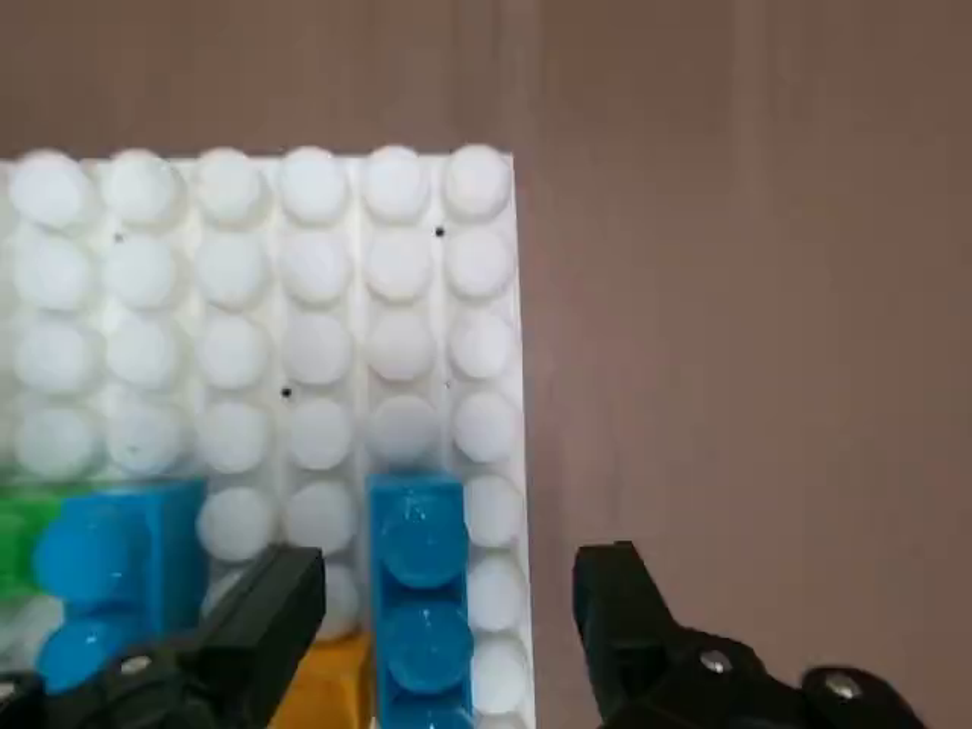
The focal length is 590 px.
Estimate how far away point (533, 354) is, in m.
0.26
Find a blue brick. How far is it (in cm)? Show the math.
Pixel: (418, 594)
Edges: (372, 604), (464, 599)
Span in the image = sqrt((464 - 372)**2 + (604 - 599)**2) = 92 px
Physical span ~ 2.9 cm
Depth = focal length * physical span / span in the image = 590 * 2.9 / 92 = 18.6 cm
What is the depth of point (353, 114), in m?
0.26
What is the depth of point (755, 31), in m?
0.27
